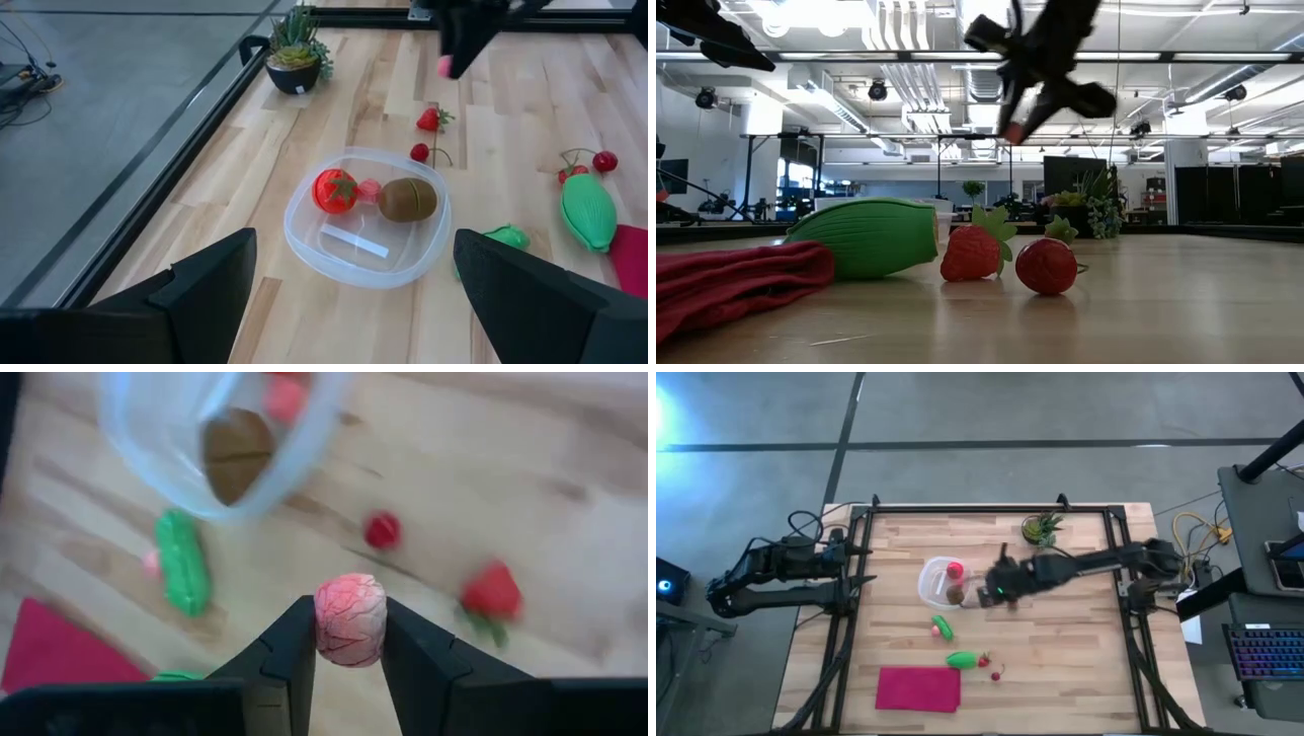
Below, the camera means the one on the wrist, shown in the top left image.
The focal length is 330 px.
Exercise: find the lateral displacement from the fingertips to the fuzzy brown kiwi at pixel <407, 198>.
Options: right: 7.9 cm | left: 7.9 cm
right: 7.9 cm
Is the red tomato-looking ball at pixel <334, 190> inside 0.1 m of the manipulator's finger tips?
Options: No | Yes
No
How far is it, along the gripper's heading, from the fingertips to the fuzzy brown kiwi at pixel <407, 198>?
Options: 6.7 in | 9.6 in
9.6 in
